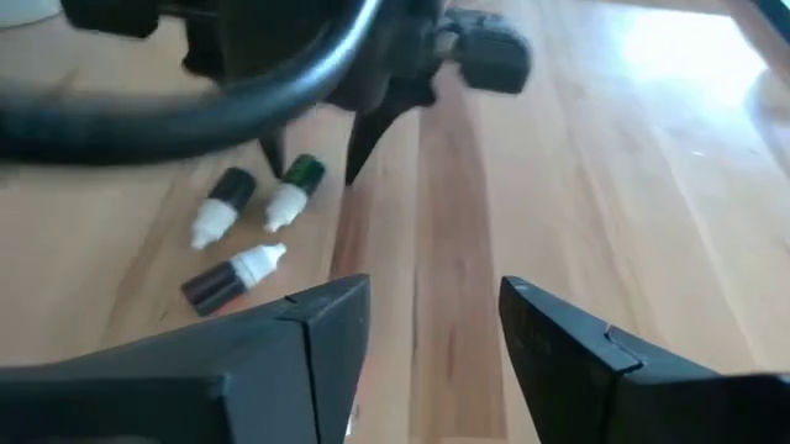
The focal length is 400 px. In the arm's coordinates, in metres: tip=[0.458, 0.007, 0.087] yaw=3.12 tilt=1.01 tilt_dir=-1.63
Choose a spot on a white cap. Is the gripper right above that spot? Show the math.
White cap: at (253, 263)
Going straight down, the gripper lands at: (412, 386)
Gap right in the image ~ -0.078 m
Gap up in the image ~ 0.050 m
Image right, in the arm's axes = (cos(yaw), sin(yaw)) = (cos(3.12), sin(3.12)) = (-1.000, 0.022)
Image up, in the arm's axes = (-sin(yaw), cos(yaw)) = (-0.022, -1.000)
Move = gap right * image right + gap up * image up = -0.078 * (-1.000, 0.022) + 0.050 * (-0.022, -1.000) = (0.077, -0.052) m
New position = tip + move = (0.458, 0.007) + (0.077, -0.052) = (0.535, -0.045) m
Length of the move = sqrt(0.077**2 + (-0.052)**2) = 0.093 m
Lined up (within 0.02 m)? 0.093 >= 0.02, so no
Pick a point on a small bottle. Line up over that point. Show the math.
Small bottle: at (303, 178)
Going straight down, the gripper lands at: (412, 386)
Gap right in the image ~ -0.063 m
Gap up in the image ~ 0.106 m
Image right, in the arm's axes = (cos(yaw), sin(yaw)) = (cos(3.12), sin(3.12)) = (-1.000, 0.022)
Image up, in the arm's axes = (-sin(yaw), cos(yaw)) = (-0.022, -1.000)
Move = gap right * image right + gap up * image up = -0.063 * (-1.000, 0.022) + 0.106 * (-0.022, -1.000) = (0.061, -0.107) m
New position = tip + move = (0.458, 0.007) + (0.061, -0.107) = (0.519, -0.100) m
Length of the move = sqrt(0.061**2 + (-0.107)**2) = 0.123 m
Lined up before moving (within 0.02 m)? 0.123 >= 0.02, so no
